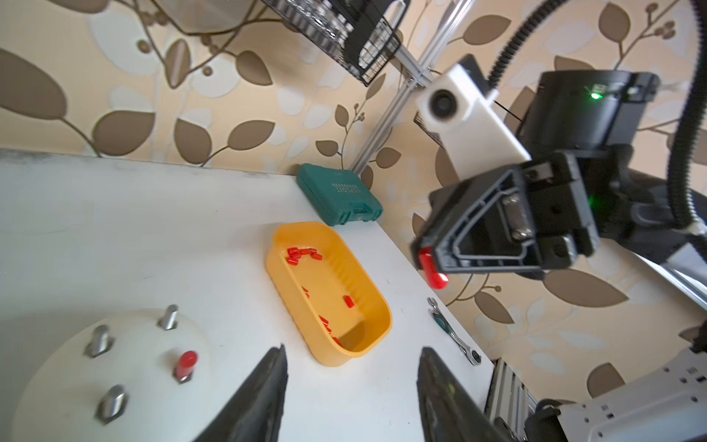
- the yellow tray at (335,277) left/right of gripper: left
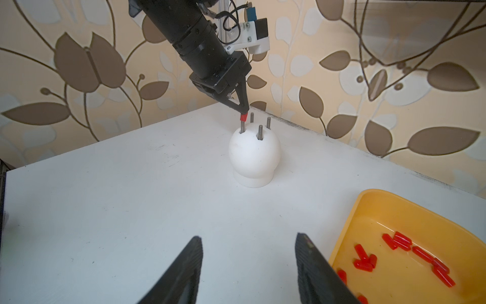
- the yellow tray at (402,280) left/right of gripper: right
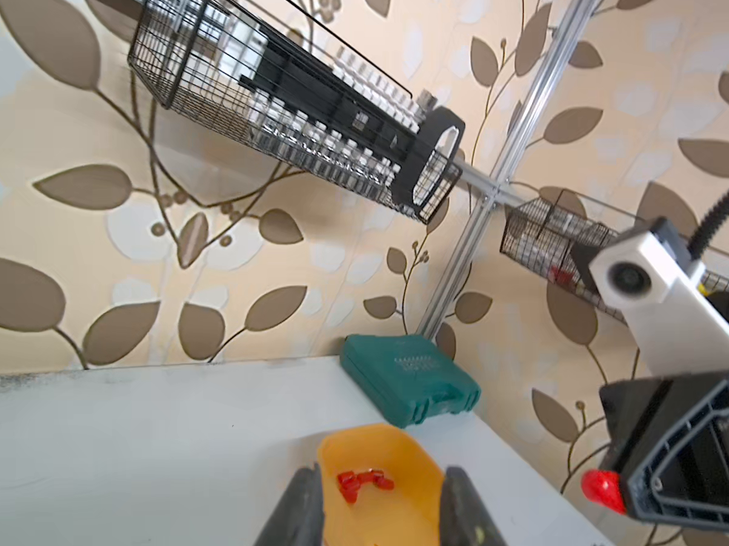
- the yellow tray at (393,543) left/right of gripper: right
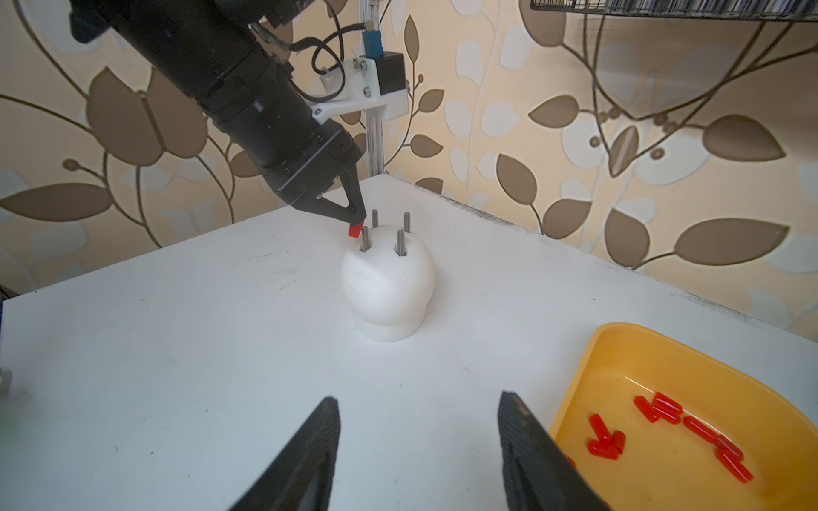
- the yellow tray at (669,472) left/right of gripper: right
